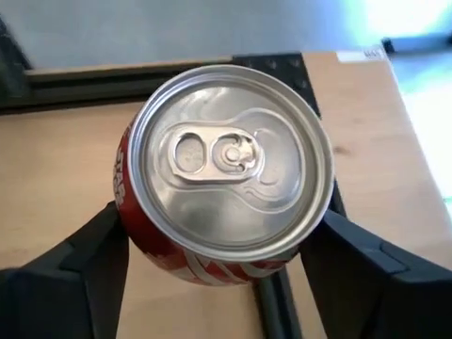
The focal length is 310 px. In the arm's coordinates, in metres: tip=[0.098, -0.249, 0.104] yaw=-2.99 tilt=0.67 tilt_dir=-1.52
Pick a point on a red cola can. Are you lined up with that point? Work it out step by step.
Red cola can: at (223, 166)
Spot straight below the gripper: (215, 222)
Error right in the image ~ -0.003 m
Error up in the image ~ 0.011 m
Image right, in the arm's axes = (cos(yaw), sin(yaw)) = (cos(-2.99), sin(-2.99)) = (-0.989, -0.151)
Image up, in the arm's axes = (-sin(yaw), cos(yaw)) = (0.151, -0.989)
Move = error right * image right + error up * image up = -0.003 * (-0.989, -0.151) + 0.011 * (0.151, -0.989) = (0.005, -0.010) m
New position = tip + move = (0.098, -0.249) + (0.005, -0.010) = (0.103, -0.259) m
Distance to move = sqrt(0.005**2 + (-0.010)**2) = 0.011 m
Lined up (within 0.02 m)? 0.011 < 0.02, so yes
